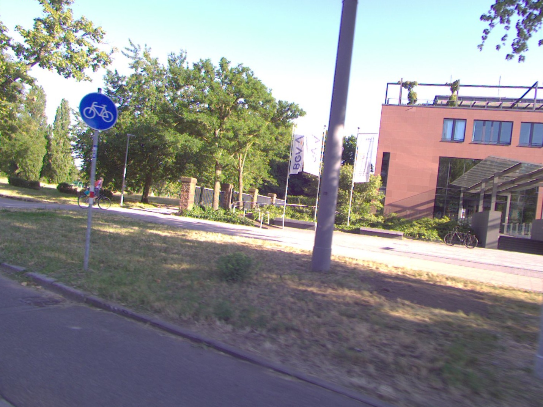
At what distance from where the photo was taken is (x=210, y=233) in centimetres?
1387

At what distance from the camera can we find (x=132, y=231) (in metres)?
12.3

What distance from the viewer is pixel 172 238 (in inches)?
452

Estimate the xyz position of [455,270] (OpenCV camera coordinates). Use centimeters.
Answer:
(539, 187, 1056)

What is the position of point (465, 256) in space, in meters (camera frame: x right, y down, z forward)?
(8.06, 2.13, 15.02)

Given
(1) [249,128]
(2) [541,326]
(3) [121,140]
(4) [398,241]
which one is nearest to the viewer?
(2) [541,326]

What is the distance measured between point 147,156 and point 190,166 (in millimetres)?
3209

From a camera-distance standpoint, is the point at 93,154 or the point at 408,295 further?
the point at 93,154

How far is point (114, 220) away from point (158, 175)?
1257 cm

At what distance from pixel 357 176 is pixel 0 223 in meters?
18.1

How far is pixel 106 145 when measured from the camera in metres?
27.5

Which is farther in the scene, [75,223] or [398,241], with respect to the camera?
[398,241]

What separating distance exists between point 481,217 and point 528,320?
22.6 metres

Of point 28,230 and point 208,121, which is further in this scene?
point 208,121

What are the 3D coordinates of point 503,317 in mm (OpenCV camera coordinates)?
(3669, 1731, 5651)

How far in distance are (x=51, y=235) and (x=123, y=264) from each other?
4.09m

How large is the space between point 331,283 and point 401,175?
33449mm

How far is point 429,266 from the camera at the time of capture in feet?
35.1

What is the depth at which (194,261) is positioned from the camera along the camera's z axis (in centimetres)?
820

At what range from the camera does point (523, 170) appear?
75.9 feet

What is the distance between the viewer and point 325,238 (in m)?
8.06

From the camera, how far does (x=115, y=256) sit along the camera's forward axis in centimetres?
804

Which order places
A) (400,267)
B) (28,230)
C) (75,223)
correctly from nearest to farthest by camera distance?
(400,267) → (28,230) → (75,223)
